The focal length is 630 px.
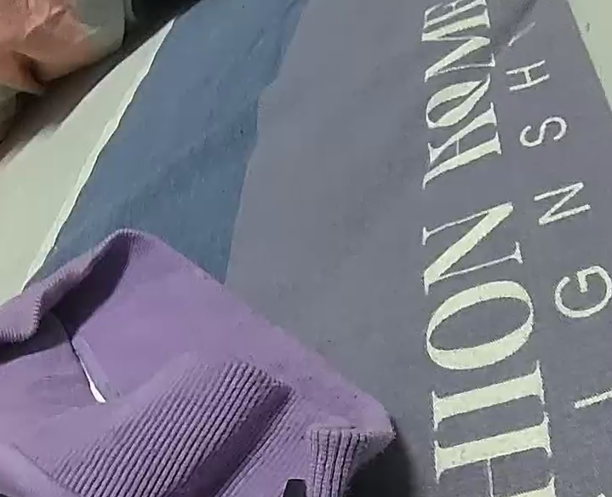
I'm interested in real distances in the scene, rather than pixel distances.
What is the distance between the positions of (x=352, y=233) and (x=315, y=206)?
2.5cm

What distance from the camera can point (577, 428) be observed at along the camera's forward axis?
13.6cm

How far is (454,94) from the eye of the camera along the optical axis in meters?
0.235

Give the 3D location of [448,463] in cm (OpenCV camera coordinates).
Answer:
(3.6, 5.3, 14.9)

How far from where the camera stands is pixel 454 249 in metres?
0.189

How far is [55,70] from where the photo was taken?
511 mm

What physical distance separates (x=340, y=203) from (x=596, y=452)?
0.426 ft

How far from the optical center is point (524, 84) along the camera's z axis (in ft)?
0.718

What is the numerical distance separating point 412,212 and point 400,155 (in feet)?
0.100

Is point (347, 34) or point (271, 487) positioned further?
point (347, 34)

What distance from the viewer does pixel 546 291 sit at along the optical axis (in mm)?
164

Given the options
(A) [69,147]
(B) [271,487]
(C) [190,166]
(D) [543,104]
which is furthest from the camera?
(A) [69,147]

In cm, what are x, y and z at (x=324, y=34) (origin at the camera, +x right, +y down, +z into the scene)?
(0.9, -11.5, 32.4)

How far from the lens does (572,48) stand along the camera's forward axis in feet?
0.717

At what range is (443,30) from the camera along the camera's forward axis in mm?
268

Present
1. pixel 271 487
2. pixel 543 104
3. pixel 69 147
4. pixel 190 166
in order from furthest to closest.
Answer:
pixel 69 147, pixel 190 166, pixel 543 104, pixel 271 487

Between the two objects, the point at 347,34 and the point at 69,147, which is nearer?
the point at 347,34

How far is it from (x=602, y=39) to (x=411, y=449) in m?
0.168

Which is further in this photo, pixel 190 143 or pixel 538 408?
pixel 190 143

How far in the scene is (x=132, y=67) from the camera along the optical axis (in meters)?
0.474

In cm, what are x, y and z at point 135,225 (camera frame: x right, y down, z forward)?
(-8.3, -1.3, 30.2)

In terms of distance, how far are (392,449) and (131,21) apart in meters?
0.455
